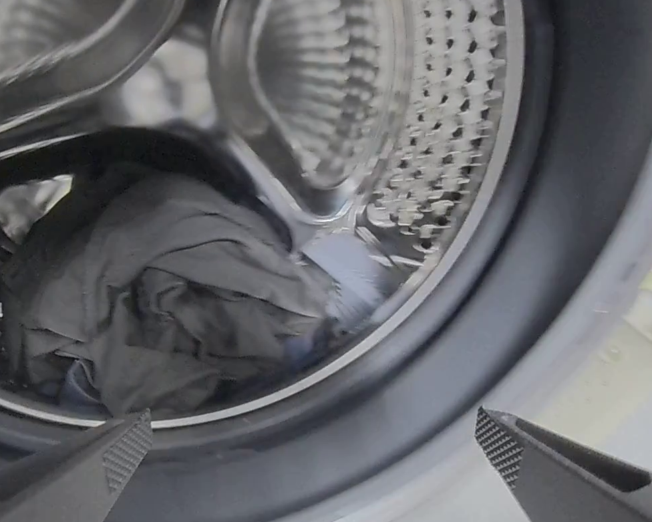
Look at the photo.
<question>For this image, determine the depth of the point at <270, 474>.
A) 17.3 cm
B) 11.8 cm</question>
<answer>A</answer>
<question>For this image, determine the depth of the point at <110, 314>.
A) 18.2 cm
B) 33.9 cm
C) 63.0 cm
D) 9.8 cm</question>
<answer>A</answer>
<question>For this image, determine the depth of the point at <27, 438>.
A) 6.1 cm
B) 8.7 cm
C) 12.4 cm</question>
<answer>C</answer>
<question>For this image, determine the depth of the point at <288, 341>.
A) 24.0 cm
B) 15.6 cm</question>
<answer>A</answer>
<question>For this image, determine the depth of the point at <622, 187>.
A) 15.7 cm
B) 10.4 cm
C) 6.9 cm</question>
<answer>B</answer>
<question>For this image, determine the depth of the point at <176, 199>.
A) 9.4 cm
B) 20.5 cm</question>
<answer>B</answer>
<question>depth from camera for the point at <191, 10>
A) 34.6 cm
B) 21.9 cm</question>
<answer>B</answer>
